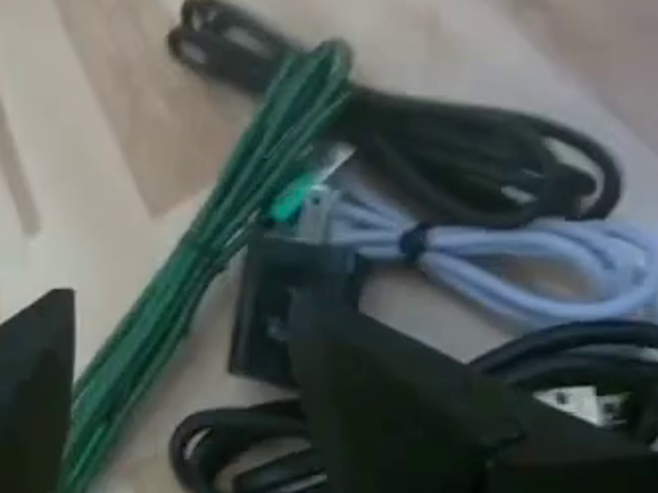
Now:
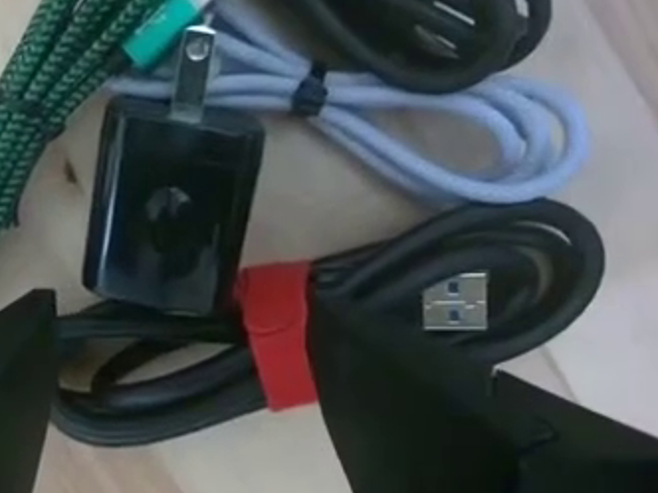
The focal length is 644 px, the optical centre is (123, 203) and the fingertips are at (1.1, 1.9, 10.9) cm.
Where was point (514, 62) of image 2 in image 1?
[597, 211]
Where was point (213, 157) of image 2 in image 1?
[319, 268]
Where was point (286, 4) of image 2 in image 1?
[399, 186]
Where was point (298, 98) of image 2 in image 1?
[404, 244]
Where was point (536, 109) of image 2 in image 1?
[619, 244]
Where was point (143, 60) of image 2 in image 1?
[282, 219]
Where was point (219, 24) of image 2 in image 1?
[346, 199]
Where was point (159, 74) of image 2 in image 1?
[296, 229]
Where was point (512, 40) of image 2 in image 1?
[578, 187]
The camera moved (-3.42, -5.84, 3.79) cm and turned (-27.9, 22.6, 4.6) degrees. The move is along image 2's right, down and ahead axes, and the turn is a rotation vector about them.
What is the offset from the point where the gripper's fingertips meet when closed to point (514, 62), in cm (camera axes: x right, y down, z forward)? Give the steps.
In image 1: (597, 211)
Lens distortion: small
Without the rotation = (597, 211) rotated by (27.9, -22.6, -4.6) degrees = (297, -128)
Shift in x = 297 - 514 = -217 px
Pixels from centre = 297 - 123 = 174 px
Depth = (focal length * move right - pixels from centre * move ahead) / shift = (644 * (-3.42) - 174 * 3.79) / (-217) = (-2202.48 - 659.46) / (-217) = -2861.94 / (-217) = 13.2 cm
Right of the camera = (x - centre x) * depth / focal length = (514 - 123) * 13.2 / 644 = 8.0 cm
Down from the camera = (y - centre y) * depth / focal length = (62 - 203) * 13.2 / 644 = -2.9 cm
From the fingertips = (right, down, depth) - fingertips = (8.0, -2.9, 13.2) - (1.1, 1.9, 10.9) = (6.9, -4.8, 2.3) cm
Between the fingers? no
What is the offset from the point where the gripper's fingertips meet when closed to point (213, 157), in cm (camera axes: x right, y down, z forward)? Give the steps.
In image 1: (319, 268)
Lens distortion: small
Without the rotation = (319, 268) rotated by (27.9, -22.6, -4.6) degrees = (50, -66)
Shift in y = -66 - 157 = -223 px
Pixels from centre = -66 - 203 = -269 px
Depth = (focal length * move down - pixels from centre * move ahead) / shift = (644 * (-5.84) - (-269) * 3.79) / (-223) = (-3760.96 - (-1019.51)) / (-223) = -2741.45 / (-223) = 12.3 cm
Right of the camera = (x - centre x) * depth / focal length = (213 - 123) * 12.3 / 644 = 1.7 cm
Down from the camera = (y - centre y) * depth / focal length = (157 - 203) * 12.3 / 644 = -0.9 cm
From the fingertips = (right, down, depth) - fingertips = (1.7, -0.9, 12.3) - (1.1, 1.9, 10.9) = (0.6, -2.8, 1.4) cm
Between the fingers? no
